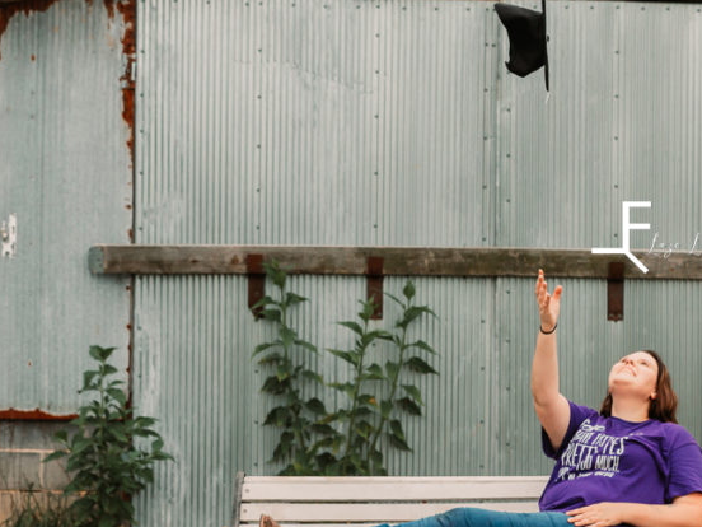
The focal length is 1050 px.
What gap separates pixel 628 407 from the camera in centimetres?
409

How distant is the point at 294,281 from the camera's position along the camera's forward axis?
669 cm

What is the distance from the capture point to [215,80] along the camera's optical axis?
6.81m

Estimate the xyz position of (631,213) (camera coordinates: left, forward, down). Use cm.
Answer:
(-179, 663, -33)

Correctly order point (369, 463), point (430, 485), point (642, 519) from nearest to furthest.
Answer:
point (642, 519), point (430, 485), point (369, 463)

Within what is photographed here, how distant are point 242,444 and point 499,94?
274 centimetres

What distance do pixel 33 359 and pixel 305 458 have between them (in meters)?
1.81

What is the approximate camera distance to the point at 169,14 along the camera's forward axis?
22.4ft

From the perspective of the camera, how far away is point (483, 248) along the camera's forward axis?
6.59 meters

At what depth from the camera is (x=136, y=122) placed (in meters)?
6.81

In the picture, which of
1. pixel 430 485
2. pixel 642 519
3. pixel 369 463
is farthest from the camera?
pixel 369 463

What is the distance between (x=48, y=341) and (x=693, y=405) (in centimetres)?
407

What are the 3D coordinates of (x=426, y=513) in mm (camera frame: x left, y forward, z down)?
(-330, 4559, 1099)

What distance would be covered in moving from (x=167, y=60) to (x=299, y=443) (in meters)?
2.53

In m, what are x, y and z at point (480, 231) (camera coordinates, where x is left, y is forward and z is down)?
(-0.82, 6.66, -0.21)

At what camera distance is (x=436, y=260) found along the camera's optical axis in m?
6.60

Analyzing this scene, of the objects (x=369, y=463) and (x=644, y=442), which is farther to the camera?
(x=369, y=463)

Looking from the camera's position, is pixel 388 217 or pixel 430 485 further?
pixel 388 217

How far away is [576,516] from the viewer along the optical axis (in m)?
3.71

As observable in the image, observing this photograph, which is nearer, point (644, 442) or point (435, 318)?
point (644, 442)

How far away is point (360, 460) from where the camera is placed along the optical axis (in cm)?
637

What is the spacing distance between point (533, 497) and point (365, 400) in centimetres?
194

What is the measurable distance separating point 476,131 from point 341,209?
38.9 inches
